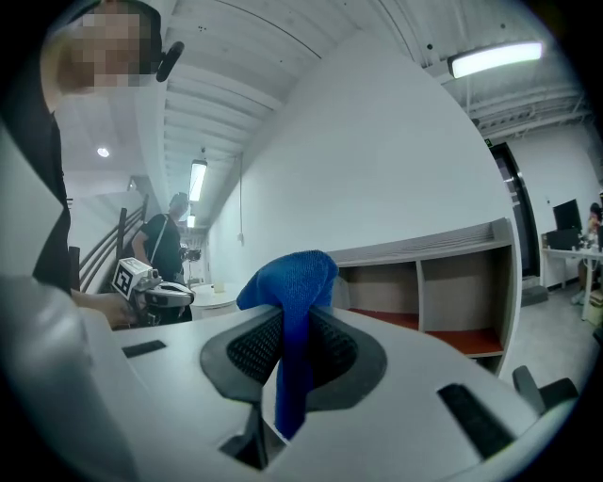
1. closer one? the point at (230, 134) / the cloth near (294, 312)
The cloth near (294, 312).
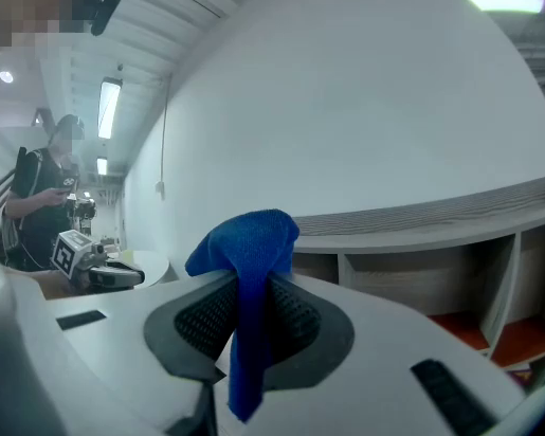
2. closer one? the point at (344, 193) / the cloth near (249, 244)
The cloth near (249, 244).
